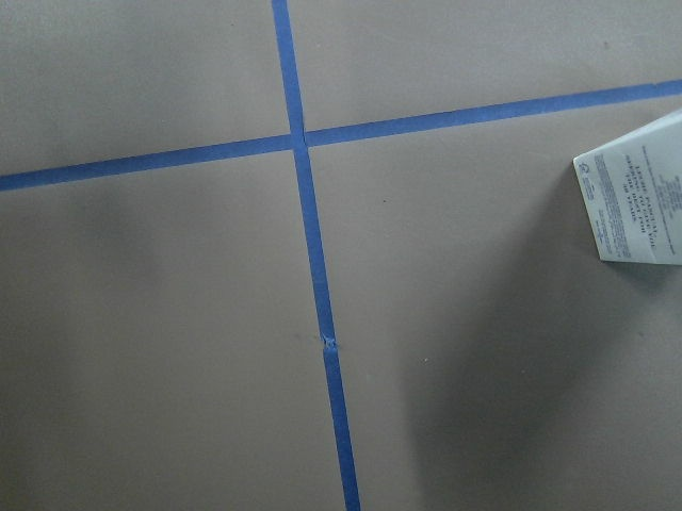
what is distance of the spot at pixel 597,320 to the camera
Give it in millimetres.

Its depth is about 325 mm.

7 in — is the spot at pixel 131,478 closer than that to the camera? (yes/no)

No.

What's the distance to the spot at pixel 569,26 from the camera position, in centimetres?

31.6 cm.

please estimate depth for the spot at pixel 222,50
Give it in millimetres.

315 mm, roughly.

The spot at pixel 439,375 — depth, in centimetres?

32.6 cm or so.

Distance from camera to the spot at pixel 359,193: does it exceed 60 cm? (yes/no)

No.

